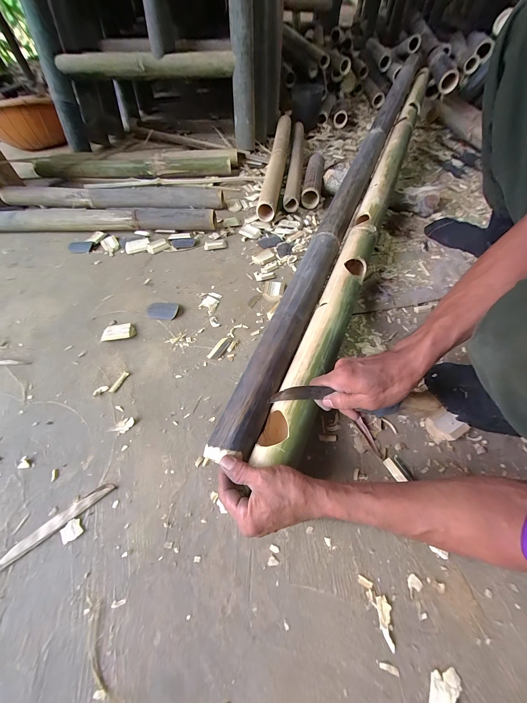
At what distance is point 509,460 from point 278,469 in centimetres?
38.4

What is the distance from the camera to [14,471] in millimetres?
383

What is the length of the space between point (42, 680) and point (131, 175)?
43.66 inches

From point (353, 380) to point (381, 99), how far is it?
1568 millimetres

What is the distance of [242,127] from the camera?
919 millimetres

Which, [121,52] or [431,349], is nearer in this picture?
[431,349]

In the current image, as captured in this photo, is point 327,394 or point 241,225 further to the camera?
point 241,225

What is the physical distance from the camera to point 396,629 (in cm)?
29.6

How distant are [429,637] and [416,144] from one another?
54.45 inches

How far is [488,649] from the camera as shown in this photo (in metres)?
0.285

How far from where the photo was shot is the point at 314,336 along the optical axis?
424mm

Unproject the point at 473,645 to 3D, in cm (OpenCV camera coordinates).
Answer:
(24.4, 34.1, 28.7)

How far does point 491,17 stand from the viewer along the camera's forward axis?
156.2cm

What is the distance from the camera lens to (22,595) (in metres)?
0.310

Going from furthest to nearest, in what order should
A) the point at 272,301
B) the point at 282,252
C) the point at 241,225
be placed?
the point at 241,225 → the point at 282,252 → the point at 272,301

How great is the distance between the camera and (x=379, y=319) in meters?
0.543

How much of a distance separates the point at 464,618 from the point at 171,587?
1.191 ft

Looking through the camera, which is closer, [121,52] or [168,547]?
[168,547]

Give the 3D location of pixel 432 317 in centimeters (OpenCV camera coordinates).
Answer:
(22.0, -4.4, 32.1)

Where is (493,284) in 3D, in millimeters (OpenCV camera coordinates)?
(271, -79, 291)

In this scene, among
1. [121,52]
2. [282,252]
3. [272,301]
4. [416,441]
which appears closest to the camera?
[416,441]

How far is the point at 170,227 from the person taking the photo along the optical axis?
0.677 metres

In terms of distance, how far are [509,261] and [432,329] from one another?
108 mm
